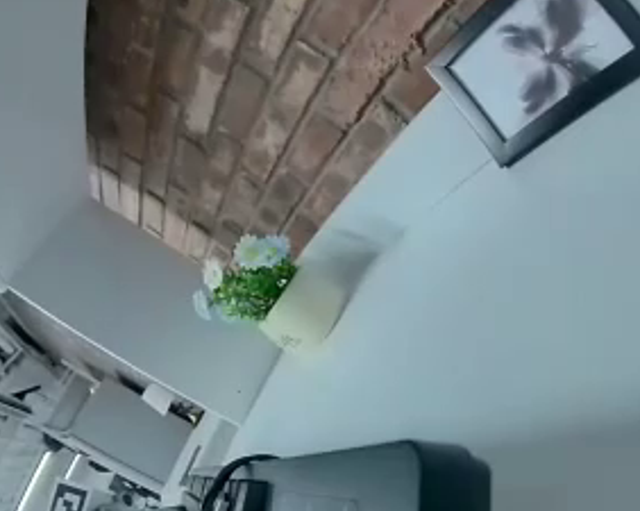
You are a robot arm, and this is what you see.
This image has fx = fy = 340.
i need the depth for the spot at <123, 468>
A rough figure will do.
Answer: I'd estimate 80 inches.
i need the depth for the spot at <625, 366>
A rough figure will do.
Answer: I'd estimate 4 inches.
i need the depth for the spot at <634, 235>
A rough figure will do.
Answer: I'd estimate 5 inches.
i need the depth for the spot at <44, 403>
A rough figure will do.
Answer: I'd estimate 121 inches.
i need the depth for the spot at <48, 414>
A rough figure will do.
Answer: I'd estimate 98 inches.
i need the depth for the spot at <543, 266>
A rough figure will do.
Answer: I'd estimate 7 inches.
